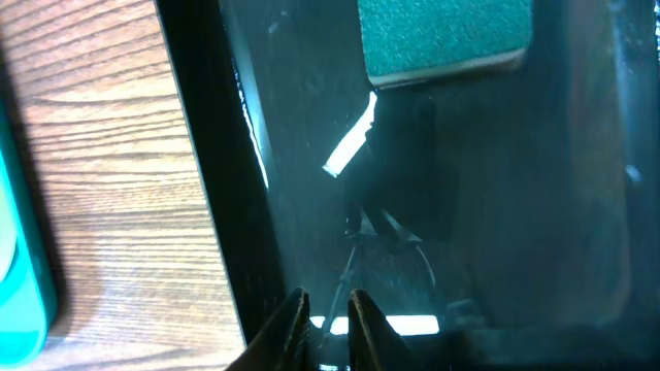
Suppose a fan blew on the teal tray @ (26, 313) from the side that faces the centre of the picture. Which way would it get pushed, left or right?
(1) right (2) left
(2) left
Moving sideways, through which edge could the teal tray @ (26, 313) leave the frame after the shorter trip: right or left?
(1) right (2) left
(2) left
